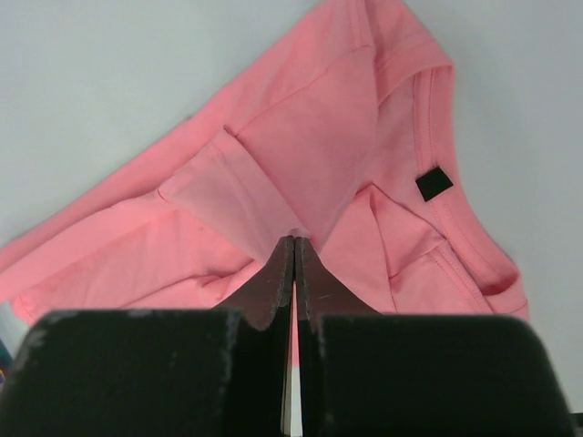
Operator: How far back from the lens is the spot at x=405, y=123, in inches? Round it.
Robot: 9
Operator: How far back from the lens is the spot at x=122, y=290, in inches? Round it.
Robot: 16
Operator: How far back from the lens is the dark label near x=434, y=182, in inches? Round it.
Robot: 9
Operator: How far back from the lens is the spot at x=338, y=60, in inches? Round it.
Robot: 9
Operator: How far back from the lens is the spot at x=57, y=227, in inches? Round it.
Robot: 16
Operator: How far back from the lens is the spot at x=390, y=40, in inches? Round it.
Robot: 8
